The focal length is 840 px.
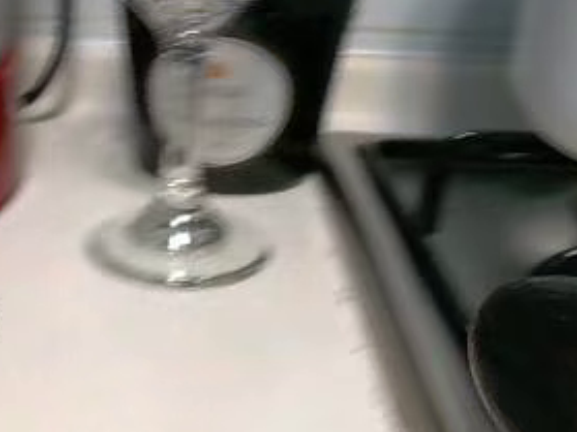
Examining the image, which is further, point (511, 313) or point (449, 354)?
point (449, 354)

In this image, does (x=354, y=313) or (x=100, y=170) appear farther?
(x=100, y=170)

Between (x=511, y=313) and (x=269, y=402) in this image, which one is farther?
(x=269, y=402)

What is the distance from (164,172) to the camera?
0.307 metres

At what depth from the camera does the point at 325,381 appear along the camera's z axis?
0.772 feet

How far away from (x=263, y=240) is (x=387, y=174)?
6.9 cm

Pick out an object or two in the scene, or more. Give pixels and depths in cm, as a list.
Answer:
- dark bottle [309,29]: 32.6 cm

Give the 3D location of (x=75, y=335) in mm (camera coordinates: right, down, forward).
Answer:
(-64, 36, 245)

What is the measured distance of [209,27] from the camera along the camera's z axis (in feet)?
0.923

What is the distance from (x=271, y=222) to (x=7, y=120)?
0.112 m

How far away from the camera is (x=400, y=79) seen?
440 mm

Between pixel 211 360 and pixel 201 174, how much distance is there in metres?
0.108

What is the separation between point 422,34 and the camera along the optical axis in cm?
44.5

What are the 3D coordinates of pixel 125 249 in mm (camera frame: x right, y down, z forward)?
(-59, 12, 298)

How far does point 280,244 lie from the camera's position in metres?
0.313

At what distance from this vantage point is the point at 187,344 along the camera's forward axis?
24.7 cm

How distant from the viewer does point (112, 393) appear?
22.0 centimetres

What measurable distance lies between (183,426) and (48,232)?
0.126 metres
